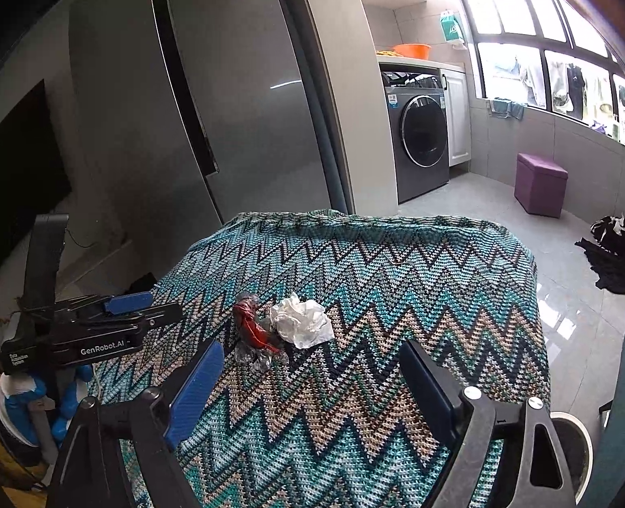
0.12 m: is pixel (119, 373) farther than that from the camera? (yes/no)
Yes.
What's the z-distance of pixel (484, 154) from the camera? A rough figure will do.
160 cm.
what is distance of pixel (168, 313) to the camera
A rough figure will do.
19 cm.
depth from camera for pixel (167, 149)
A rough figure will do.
77 cm.
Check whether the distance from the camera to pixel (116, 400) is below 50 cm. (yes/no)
Yes.
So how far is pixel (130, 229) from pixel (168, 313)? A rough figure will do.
89 cm.
